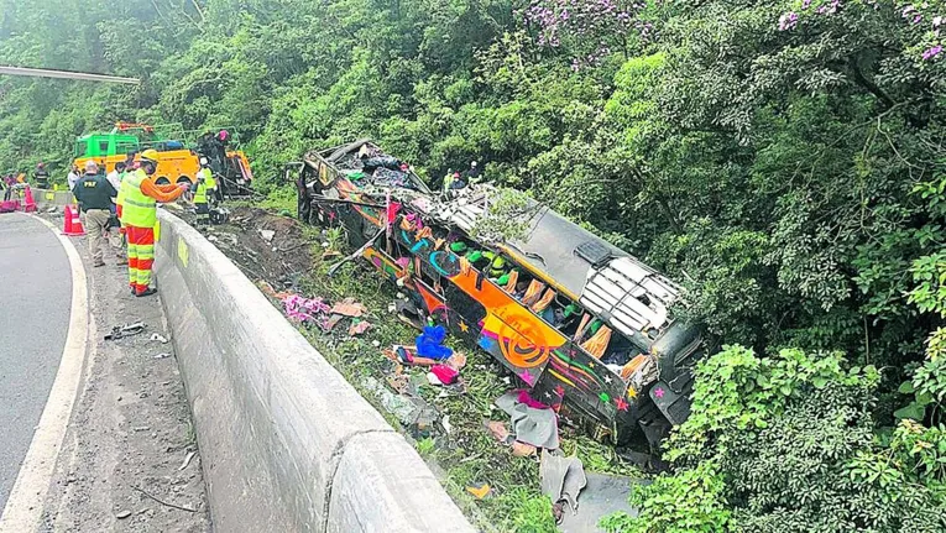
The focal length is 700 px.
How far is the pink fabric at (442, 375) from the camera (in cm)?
786.3
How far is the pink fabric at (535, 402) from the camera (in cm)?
740.6
